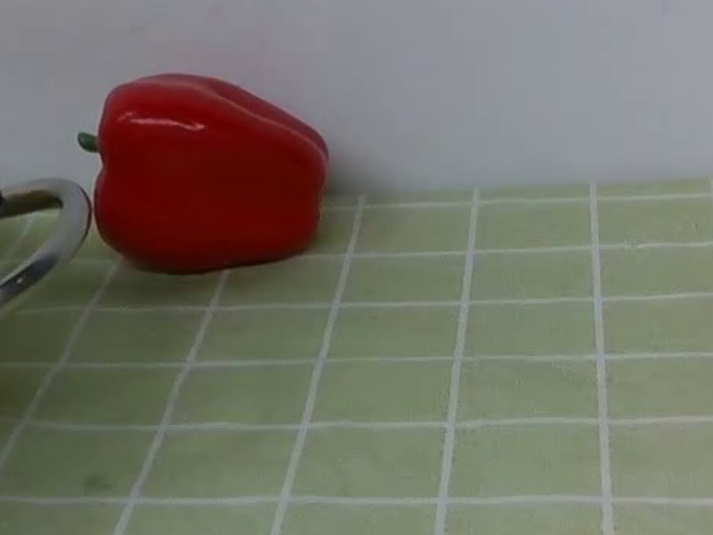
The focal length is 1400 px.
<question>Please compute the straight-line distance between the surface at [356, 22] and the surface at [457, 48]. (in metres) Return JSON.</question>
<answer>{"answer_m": 0.036}</answer>
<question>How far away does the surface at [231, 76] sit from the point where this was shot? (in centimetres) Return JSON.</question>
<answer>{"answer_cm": 51.1}</answer>
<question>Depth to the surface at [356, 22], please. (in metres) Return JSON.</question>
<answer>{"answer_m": 0.495}</answer>
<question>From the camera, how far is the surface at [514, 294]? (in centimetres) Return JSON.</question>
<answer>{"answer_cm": 44.3}</answer>
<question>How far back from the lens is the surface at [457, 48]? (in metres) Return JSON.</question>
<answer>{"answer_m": 0.497}</answer>
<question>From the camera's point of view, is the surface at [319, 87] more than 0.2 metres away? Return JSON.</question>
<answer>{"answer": true}</answer>
